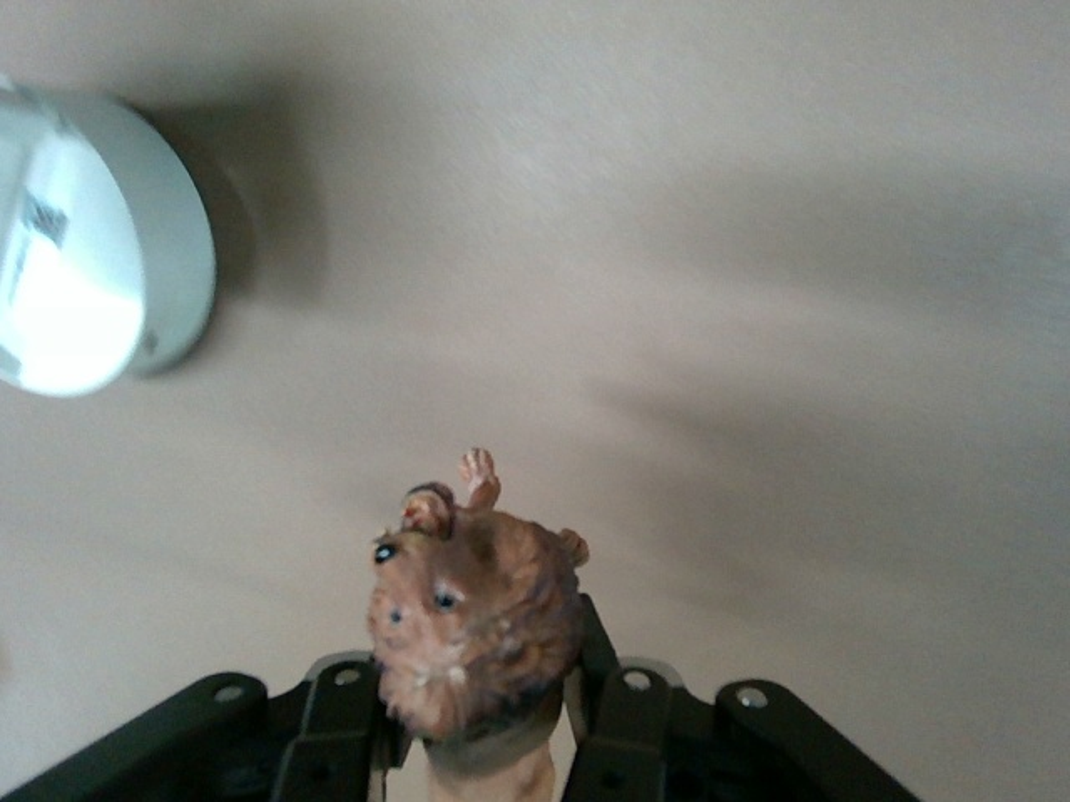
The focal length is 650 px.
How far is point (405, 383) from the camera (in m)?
0.262
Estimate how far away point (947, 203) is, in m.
0.197
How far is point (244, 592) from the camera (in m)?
0.321
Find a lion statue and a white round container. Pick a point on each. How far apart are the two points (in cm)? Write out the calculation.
Lion statue: at (477, 619), depth ≈ 10.1 cm
White round container: at (94, 244), depth ≈ 23.5 cm
Gap across the image ≈ 18.0 cm
Depth gap = 23.5 - 10.1 = 13.4 cm
Total distance = √(gap across the image² + depth gap²) = √(18.0² + 13.4²) = 22.4 cm
